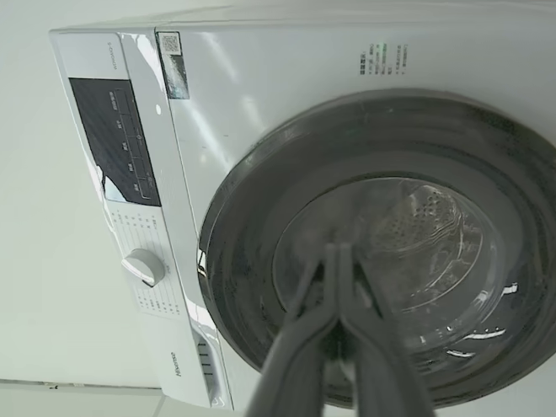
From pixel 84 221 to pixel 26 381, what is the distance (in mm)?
838

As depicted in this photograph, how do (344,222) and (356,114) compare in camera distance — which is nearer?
(356,114)

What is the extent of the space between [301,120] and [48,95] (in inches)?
36.19

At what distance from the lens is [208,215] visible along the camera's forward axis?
48.1 centimetres

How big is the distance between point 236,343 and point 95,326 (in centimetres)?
106.9

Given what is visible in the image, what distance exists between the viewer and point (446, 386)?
0.570m

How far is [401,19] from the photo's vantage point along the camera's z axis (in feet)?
1.313

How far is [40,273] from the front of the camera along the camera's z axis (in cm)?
137.7

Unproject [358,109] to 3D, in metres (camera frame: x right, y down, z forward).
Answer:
(0.075, -0.093, 0.391)

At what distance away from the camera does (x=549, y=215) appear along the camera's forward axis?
0.410 m

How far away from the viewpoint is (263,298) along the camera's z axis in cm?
55.8

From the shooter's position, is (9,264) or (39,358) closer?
(9,264)

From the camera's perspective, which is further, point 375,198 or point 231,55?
point 375,198

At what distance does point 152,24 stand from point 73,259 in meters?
1.067

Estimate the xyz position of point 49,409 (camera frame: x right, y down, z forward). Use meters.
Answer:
(-0.812, 0.718, 1.535)

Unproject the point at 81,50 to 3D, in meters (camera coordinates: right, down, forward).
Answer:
(-0.203, -0.163, 0.469)

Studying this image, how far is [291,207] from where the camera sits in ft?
1.574

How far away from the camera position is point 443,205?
51.0cm

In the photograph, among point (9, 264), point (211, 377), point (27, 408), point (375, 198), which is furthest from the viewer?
point (27, 408)

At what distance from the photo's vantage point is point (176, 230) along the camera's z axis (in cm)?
54.9

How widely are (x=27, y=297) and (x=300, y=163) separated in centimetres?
134.6

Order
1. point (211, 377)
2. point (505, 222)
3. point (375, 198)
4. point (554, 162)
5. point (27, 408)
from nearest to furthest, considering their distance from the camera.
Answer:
1. point (554, 162)
2. point (505, 222)
3. point (375, 198)
4. point (211, 377)
5. point (27, 408)

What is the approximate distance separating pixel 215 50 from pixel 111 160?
19.4 centimetres
